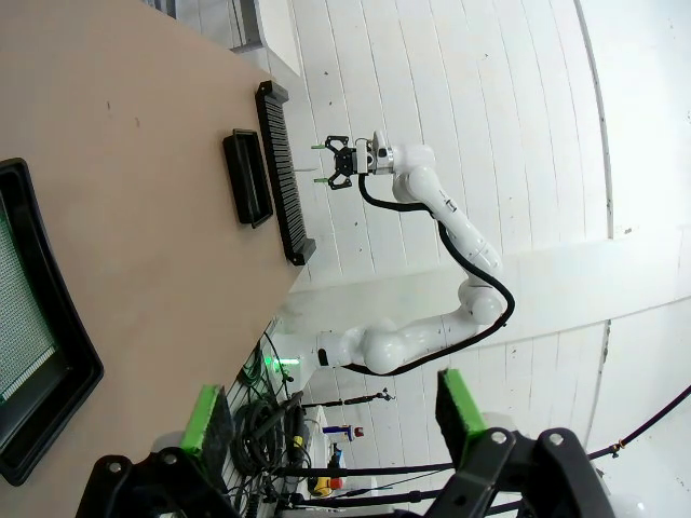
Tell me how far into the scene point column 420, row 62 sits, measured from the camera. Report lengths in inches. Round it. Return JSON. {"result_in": 73}
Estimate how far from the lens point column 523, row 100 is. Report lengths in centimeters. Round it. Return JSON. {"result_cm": 182}
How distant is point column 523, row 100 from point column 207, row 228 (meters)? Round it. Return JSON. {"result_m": 1.90}
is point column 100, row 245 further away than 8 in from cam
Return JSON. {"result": true}
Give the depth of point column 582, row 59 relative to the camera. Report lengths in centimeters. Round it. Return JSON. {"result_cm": 171}
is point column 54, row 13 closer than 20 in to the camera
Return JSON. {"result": true}
